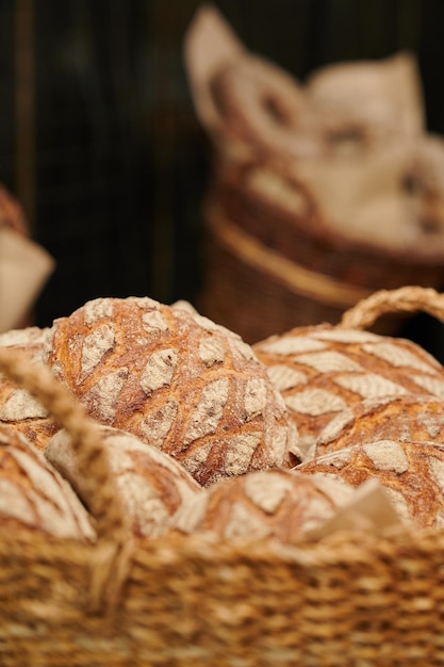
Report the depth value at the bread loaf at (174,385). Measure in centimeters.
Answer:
101 centimeters
